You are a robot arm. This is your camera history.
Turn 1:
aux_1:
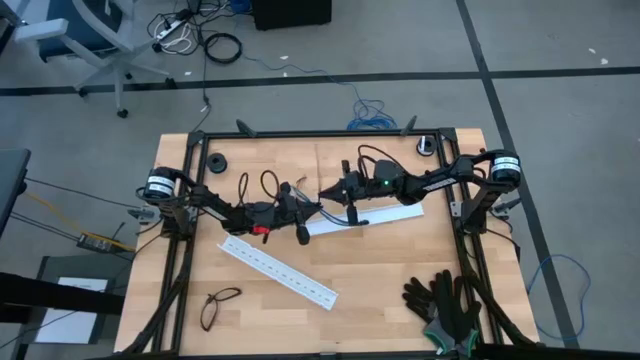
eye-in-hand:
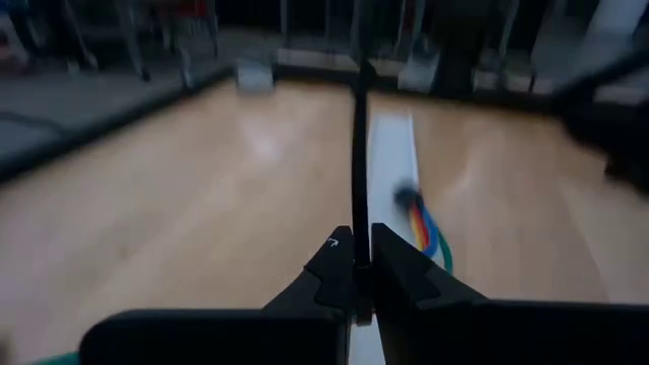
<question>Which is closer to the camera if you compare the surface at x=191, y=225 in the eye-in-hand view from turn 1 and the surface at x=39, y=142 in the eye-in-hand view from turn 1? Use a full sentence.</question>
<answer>I'd say the surface at x=191, y=225 in the eye-in-hand view from turn 1.</answer>
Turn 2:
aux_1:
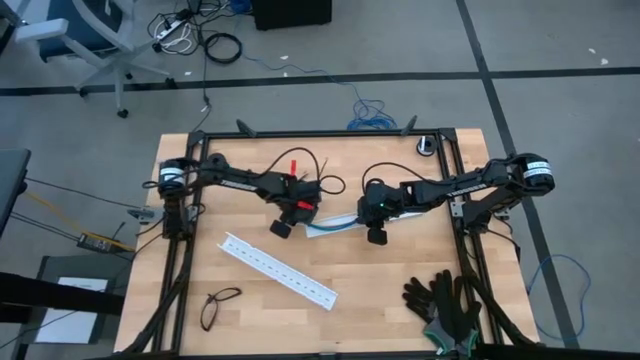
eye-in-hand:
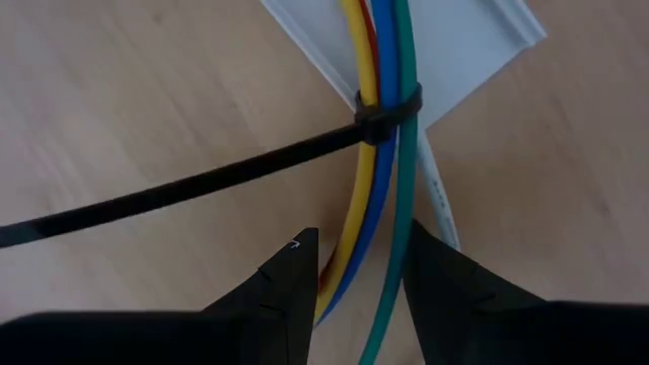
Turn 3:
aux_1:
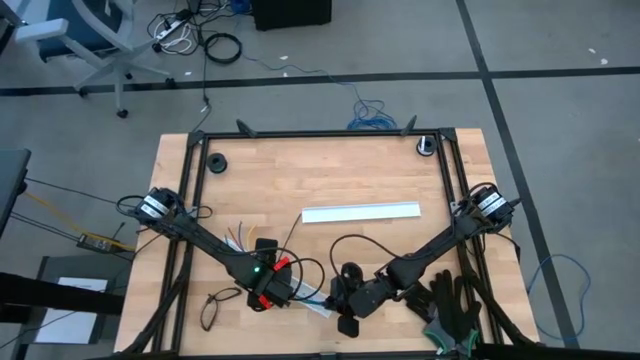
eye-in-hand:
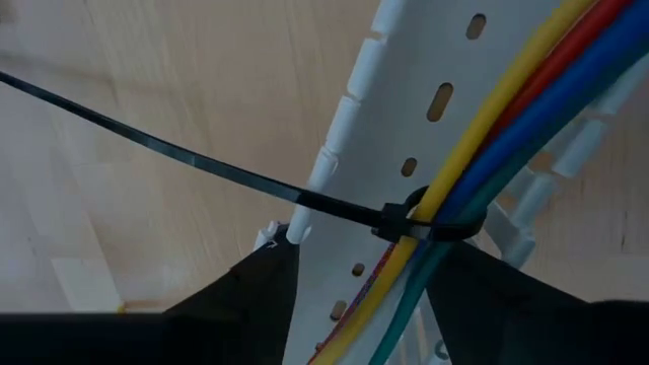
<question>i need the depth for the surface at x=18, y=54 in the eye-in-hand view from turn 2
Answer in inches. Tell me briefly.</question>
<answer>Maybe 3.9 inches.</answer>
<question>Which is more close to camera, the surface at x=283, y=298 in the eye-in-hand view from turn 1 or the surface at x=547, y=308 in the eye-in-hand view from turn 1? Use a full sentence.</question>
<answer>The surface at x=547, y=308 in the eye-in-hand view from turn 1 is closer to the camera.</answer>
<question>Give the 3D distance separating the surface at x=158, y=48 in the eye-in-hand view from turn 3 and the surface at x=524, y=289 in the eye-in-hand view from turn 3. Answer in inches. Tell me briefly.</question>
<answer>It comes to 5.9 inches.</answer>
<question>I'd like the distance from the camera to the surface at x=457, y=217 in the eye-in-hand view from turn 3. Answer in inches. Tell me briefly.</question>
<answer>About 3.2 inches.</answer>
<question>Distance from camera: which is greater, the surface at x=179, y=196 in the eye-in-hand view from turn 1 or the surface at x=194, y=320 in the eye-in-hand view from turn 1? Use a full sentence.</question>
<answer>The farther one is the surface at x=179, y=196 in the eye-in-hand view from turn 1.</answer>
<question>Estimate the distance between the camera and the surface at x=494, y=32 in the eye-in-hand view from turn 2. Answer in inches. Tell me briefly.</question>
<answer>Roughly 3.4 inches from the viewpoint.</answer>
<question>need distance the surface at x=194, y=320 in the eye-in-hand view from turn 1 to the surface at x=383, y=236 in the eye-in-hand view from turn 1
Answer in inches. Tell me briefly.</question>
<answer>Estimated: 2.6 inches.</answer>
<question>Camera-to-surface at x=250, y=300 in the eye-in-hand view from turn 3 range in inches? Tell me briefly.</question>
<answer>The depth is 2.4 inches.</answer>
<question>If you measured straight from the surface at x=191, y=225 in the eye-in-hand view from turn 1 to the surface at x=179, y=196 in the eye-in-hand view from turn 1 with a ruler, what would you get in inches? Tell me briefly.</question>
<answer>Around 1.7 inches.</answer>
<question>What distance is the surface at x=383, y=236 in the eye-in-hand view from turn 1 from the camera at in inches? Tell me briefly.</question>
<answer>It's 3.7 inches away.</answer>
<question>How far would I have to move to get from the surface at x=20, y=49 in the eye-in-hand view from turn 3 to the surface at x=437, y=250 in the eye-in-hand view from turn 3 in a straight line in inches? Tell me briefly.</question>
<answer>approx 7.9 inches</answer>
